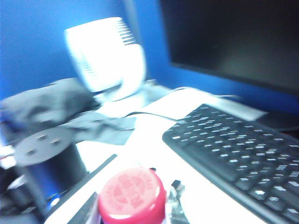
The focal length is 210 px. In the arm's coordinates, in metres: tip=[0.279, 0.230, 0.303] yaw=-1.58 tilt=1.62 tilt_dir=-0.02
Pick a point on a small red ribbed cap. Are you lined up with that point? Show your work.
Small red ribbed cap: pixel (132, 196)
Where the gripper would land if lowered straight down: (132, 193)
Offset right in the image ≈ 0.001 m
Offset up in the image ≈ -0.003 m
Image right, in the arm's axes = (cos(yaw), sin(yaw)) = (cos(-1.58), sin(-1.58)) = (-0.009, -1.000)
Image up, in the arm's axes = (-sin(yaw), cos(yaw)) = (1.000, -0.009)
Move = offset right × image right + offset up × image up = 0.001 × (-0.009, -1.000) + (-0.003) × (1.000, -0.009) = (-0.003, -0.001) m
Target = tip + move = (0.279, 0.230) + (-0.003, -0.001) = (0.276, 0.229) m
Distance to move = √((-0.003)² + (-0.001)²) = 0.003 m
Lined up (within 0.02 m)? 0.003 < 0.02, so yes
